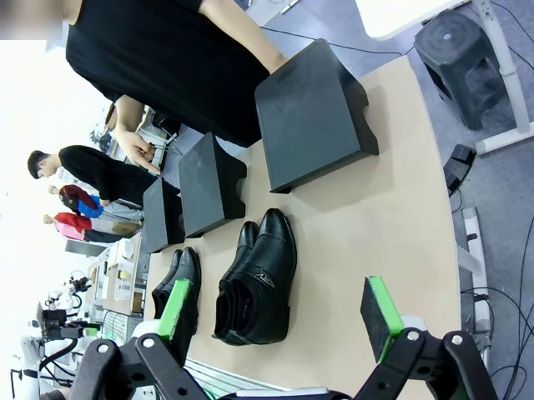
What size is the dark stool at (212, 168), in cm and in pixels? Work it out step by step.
Real span ≈ 24.8 cm
Endpoints: (209, 133), (218, 225)
Span in pixels = √((218 - 209)² + (225 - 133)²) = 92 px
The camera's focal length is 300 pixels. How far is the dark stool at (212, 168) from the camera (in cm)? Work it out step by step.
Distance = focal length × real span / span in pixels = 300 × 24.8 / 92 = 80.9 cm
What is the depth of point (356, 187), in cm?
51.5
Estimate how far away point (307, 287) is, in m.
0.541
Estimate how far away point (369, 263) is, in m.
0.453
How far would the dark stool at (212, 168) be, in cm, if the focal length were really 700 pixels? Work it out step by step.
Distance = focal length × real span / span in pixels = 700 × 24.8 / 92 = 188.7 cm
